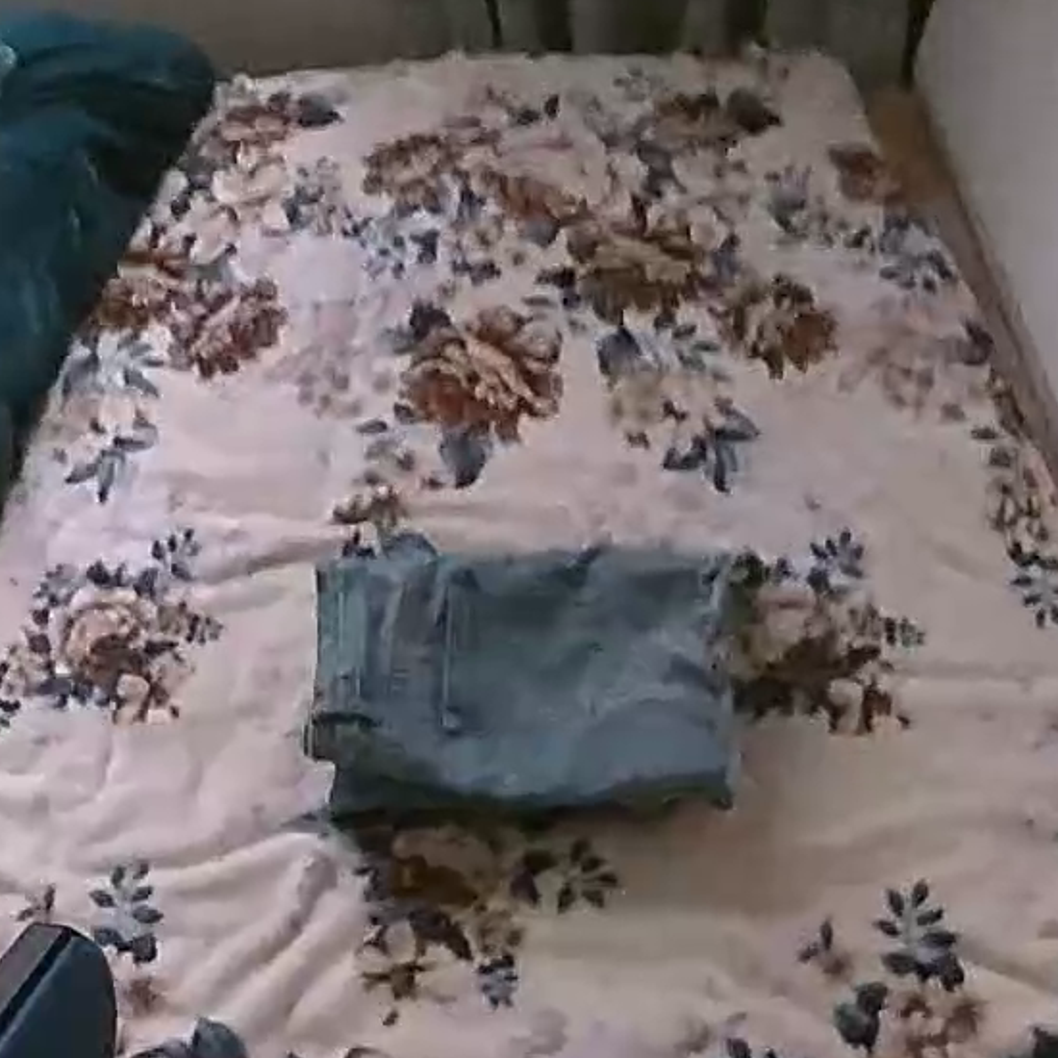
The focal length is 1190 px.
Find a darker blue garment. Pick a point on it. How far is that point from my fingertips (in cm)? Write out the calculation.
Where the fingertips would meet: at (596, 926), depth: about 12.9 cm
Darker blue garment: at (503, 678), depth: about 89.2 cm
Ahead = object depth - fingertip depth = 89.2 - 12.9 = 76.3 cm
Right of the fingertips: about -6.4 cm
Down from the fingertips: about 2.4 cm
Straight-line distance = sqrt(ahead^2 + right^2 + down^2) = sqrt(76.3^2 + (-6.4)^2 + 2.4^2) = 76.6 cm
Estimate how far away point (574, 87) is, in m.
1.49
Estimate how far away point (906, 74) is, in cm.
160.2
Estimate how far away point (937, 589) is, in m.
1.00
